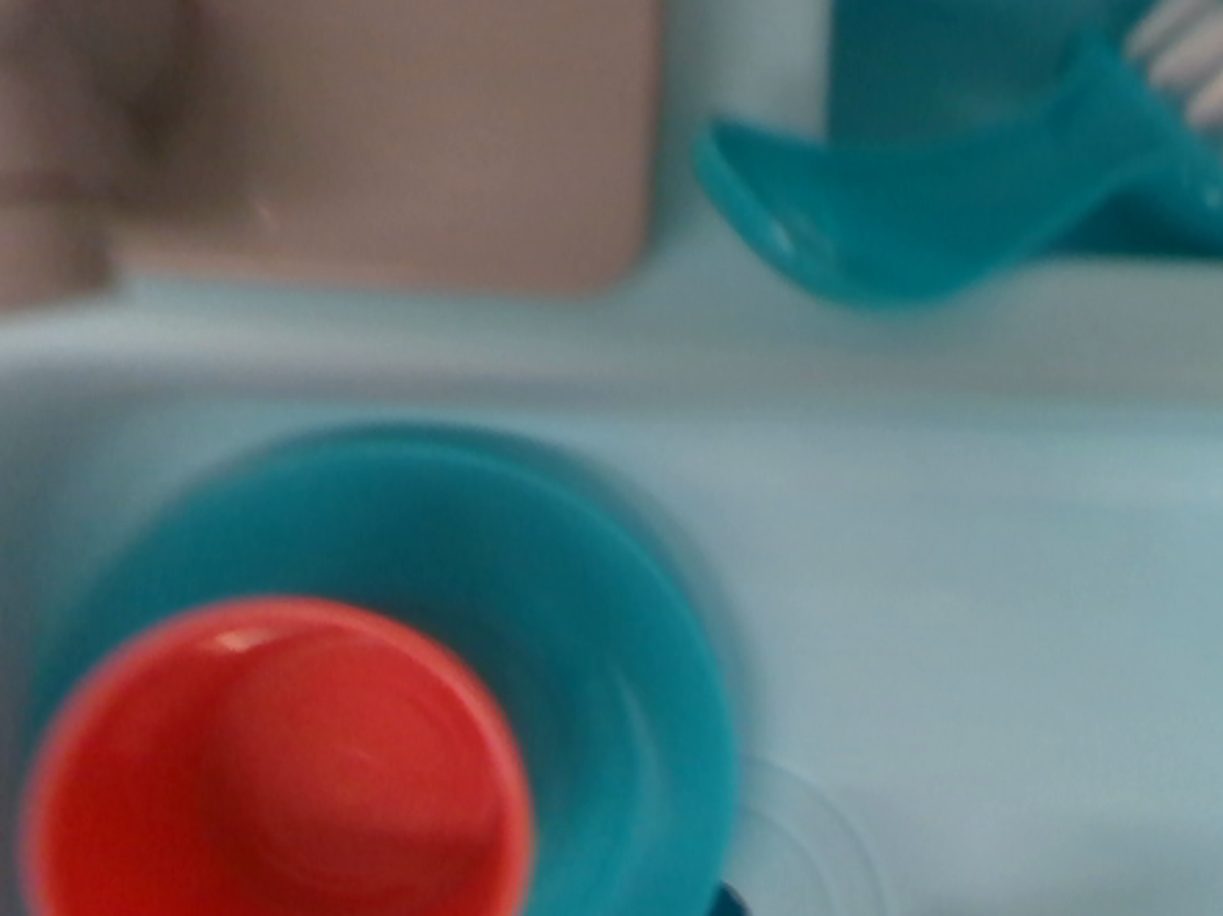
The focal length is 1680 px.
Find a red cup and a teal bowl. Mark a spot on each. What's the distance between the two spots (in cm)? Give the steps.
Red cup: at (278, 809), depth: about 24.6 cm
Teal bowl: at (463, 532), depth: about 24.2 cm
Gap in the image plane: about 4.9 cm
Depth gap = 24.6 - 24.2 = 0.4 cm
Straight-line distance = sqrt(gap in the image plane^2 + depth gap^2) = sqrt(4.9^2 + 0.4^2) = 4.9 cm
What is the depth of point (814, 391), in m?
0.196
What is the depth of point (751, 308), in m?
0.188
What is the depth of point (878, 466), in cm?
25.3
